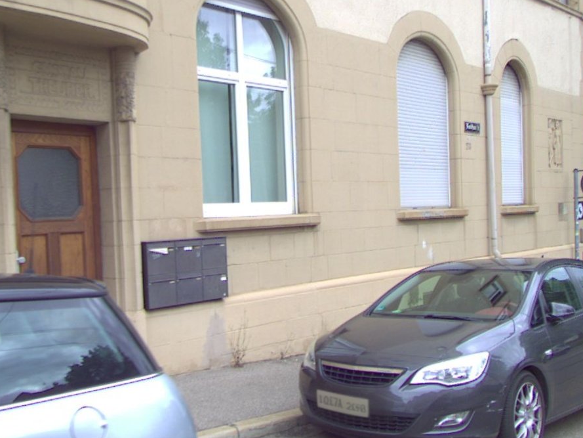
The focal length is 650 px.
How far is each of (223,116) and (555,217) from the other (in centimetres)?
905

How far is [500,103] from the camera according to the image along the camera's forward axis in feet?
42.0

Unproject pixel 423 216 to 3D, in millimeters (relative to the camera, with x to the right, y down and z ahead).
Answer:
(2049, -31, 10740)

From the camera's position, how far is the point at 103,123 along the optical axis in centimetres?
644

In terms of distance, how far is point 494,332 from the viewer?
4.97 meters

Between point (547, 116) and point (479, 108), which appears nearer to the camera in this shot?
point (479, 108)

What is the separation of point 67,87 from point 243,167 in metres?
2.67

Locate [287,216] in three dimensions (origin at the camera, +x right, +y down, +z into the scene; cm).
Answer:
(-7, -3, 818)

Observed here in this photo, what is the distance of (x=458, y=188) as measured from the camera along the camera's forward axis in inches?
464

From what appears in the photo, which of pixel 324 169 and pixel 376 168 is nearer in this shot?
pixel 324 169

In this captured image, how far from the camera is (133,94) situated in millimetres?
6372

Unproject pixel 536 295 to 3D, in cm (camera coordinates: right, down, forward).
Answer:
(198, 61, 569)

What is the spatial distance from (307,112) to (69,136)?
345cm

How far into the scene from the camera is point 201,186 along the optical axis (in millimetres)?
7857

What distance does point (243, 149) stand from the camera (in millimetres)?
8129

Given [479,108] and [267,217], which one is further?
[479,108]

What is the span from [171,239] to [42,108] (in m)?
1.84

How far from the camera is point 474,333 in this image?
5015 mm

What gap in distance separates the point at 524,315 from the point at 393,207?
16.0 ft

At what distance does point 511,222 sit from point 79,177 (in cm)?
916

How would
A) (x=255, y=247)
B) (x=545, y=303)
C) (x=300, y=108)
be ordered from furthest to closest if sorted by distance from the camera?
(x=300, y=108) → (x=255, y=247) → (x=545, y=303)

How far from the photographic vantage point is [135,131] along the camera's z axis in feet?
21.2

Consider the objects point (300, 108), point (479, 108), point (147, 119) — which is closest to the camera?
point (147, 119)
